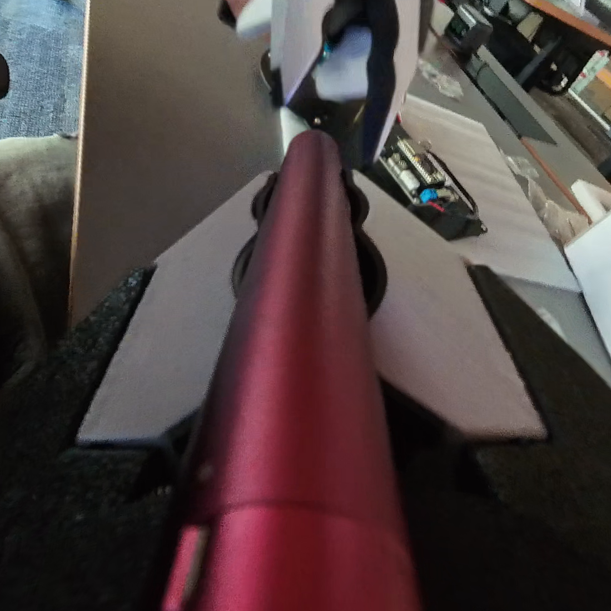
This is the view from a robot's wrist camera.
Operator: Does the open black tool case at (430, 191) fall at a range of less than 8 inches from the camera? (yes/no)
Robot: no
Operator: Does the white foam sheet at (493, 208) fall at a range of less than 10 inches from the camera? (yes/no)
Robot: no
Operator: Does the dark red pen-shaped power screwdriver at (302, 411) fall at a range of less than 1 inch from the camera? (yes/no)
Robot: no
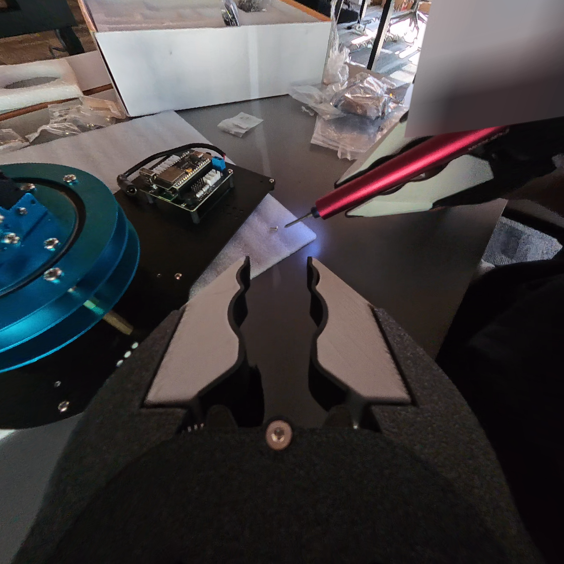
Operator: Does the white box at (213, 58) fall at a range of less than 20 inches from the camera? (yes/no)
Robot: yes
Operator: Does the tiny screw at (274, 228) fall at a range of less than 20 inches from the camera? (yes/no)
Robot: yes
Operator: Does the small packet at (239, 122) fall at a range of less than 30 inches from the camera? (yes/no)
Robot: yes
